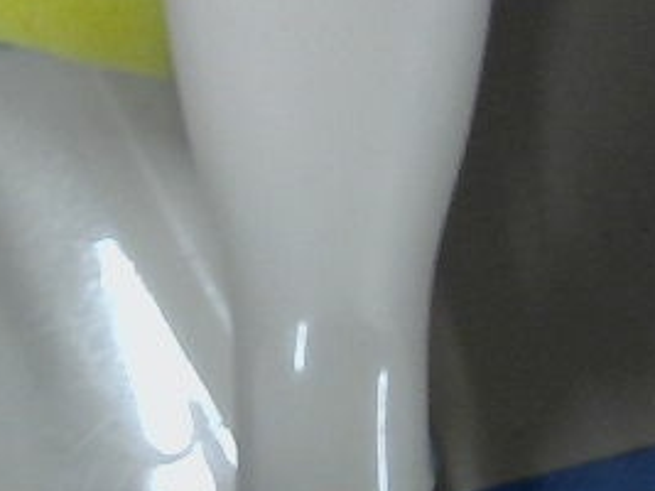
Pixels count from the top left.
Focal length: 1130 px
[request] Which lies at the greater depth: the point at (342,214) or the point at (523,33)?
[reply] the point at (523,33)
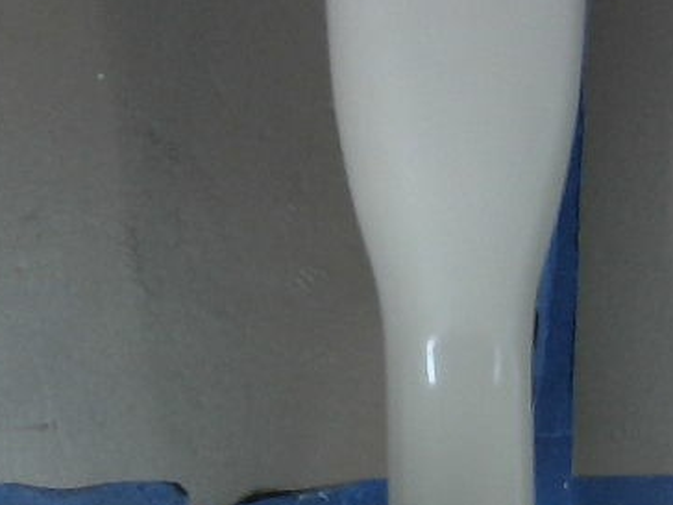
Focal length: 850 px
[request] Which lies at the greater depth: the point at (317,148) or the point at (522,0)?
[reply] the point at (317,148)
